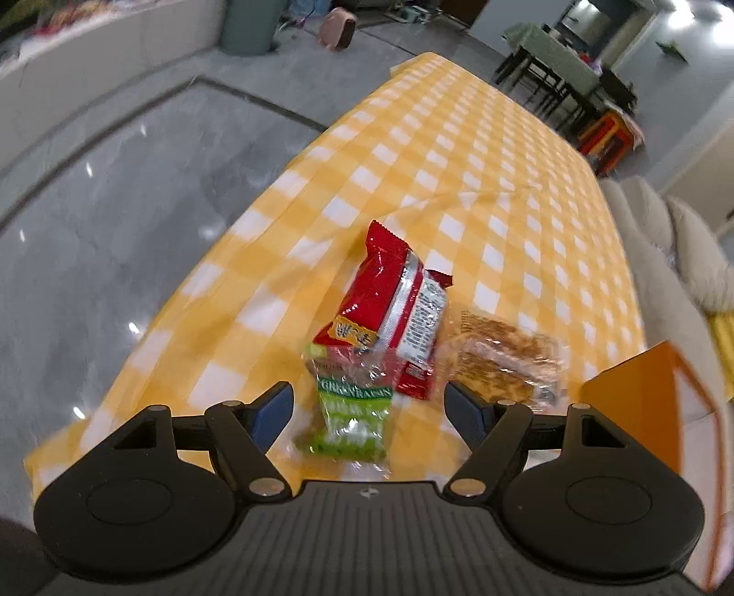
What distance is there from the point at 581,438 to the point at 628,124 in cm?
294.6

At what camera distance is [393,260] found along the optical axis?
0.254m

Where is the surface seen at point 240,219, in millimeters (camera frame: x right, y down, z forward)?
(-102, -69, 253)

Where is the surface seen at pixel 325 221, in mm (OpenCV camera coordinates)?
(-36, -71, 282)

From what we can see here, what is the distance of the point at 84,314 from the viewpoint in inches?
19.81

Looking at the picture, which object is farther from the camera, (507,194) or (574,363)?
(507,194)

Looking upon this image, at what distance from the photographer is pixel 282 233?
10.15 inches

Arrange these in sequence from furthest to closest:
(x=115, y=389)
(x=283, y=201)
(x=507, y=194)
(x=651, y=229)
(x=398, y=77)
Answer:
(x=651, y=229), (x=398, y=77), (x=507, y=194), (x=283, y=201), (x=115, y=389)

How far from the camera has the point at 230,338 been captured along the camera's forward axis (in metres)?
0.202

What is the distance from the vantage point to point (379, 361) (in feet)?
0.712

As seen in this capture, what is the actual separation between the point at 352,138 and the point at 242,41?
1.339 meters

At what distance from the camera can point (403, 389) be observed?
22.3 cm

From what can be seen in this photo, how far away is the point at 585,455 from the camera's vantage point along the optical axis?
0.062 meters

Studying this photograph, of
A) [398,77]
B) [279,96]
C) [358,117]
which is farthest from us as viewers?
[279,96]

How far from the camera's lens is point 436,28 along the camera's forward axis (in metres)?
3.192

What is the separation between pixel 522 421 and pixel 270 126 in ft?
3.701

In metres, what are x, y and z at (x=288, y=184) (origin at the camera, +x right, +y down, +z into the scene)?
(-0.072, -0.110, 0.288)

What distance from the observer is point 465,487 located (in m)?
0.059

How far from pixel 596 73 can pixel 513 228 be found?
3.087 meters

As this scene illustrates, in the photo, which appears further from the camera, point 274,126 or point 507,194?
point 274,126

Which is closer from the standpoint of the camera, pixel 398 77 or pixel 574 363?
pixel 574 363

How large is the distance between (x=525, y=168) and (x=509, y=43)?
2.869m

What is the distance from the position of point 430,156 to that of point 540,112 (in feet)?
10.856
